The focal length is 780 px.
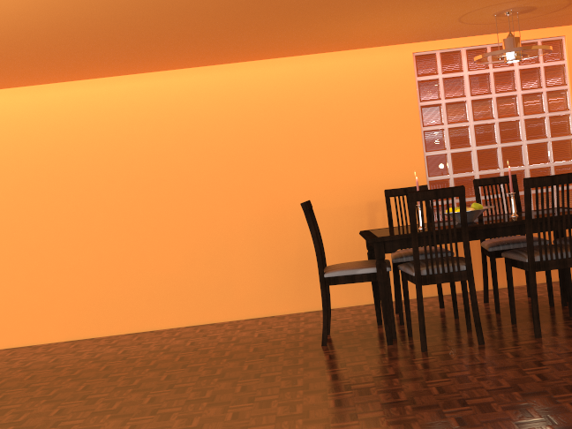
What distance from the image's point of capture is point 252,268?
5509 millimetres

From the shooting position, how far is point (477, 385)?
124 inches

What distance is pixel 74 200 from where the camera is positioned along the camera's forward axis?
217 inches

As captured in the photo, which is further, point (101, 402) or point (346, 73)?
point (346, 73)

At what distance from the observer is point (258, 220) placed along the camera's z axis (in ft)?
18.0

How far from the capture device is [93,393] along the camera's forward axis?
3902mm

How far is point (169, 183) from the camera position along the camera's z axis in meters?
5.50

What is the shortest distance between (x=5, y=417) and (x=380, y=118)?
3.08m

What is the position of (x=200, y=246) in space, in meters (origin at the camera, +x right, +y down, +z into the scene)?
(-0.59, 0.23, 5.51)

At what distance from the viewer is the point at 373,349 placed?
4043 millimetres

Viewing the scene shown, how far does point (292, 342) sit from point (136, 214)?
64.5 inches

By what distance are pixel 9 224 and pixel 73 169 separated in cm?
58

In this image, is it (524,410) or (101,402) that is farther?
(101,402)

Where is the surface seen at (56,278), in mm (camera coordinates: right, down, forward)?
(-1586, 445, 5546)

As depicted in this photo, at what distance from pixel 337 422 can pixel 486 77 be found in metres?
3.29

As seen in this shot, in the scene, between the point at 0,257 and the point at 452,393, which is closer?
the point at 452,393

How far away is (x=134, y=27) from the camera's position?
372 cm

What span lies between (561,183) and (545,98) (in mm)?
1848

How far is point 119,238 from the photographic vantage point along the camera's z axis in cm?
552

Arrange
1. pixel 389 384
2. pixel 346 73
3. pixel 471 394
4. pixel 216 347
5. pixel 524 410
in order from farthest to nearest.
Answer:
pixel 346 73 > pixel 216 347 > pixel 389 384 > pixel 471 394 > pixel 524 410

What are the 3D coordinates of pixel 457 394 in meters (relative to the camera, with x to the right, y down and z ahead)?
(0.68, 0.71, 3.07)

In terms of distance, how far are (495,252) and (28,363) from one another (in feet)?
9.59

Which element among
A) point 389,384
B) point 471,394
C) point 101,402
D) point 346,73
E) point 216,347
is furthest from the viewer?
point 346,73
